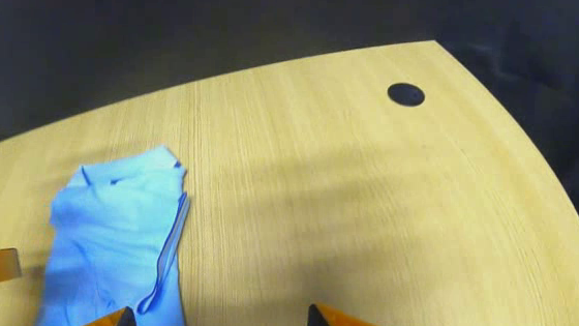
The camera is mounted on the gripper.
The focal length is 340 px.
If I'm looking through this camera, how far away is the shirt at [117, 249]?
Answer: 315 millimeters
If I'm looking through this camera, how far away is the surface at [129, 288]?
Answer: 278 millimeters
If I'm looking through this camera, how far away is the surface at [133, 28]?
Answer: 387 millimeters
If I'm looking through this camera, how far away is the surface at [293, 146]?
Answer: 400 millimeters
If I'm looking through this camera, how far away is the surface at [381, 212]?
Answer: 321 millimeters
